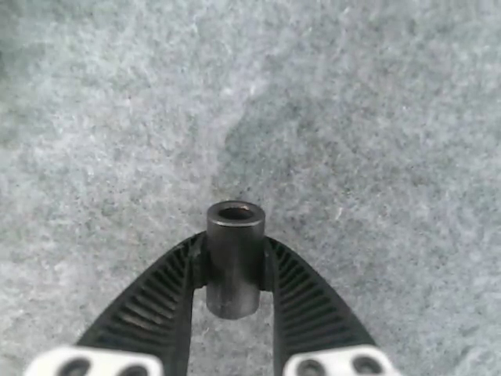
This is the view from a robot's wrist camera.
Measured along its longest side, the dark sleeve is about 4cm.
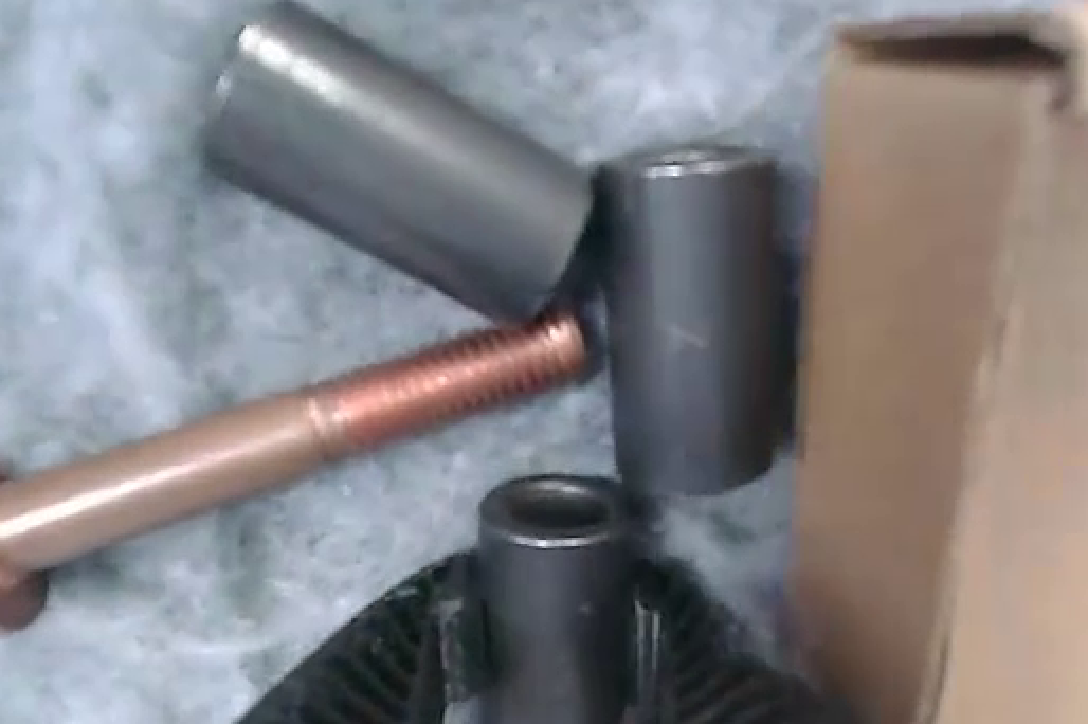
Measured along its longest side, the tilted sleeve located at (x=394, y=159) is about 4cm.
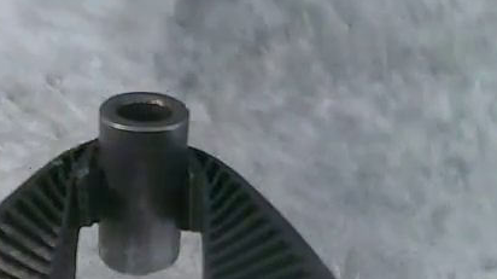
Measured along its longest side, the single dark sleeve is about 4cm.
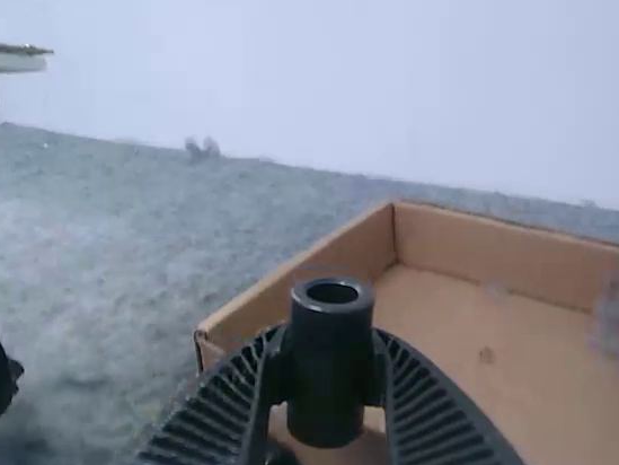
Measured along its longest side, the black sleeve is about 4cm.
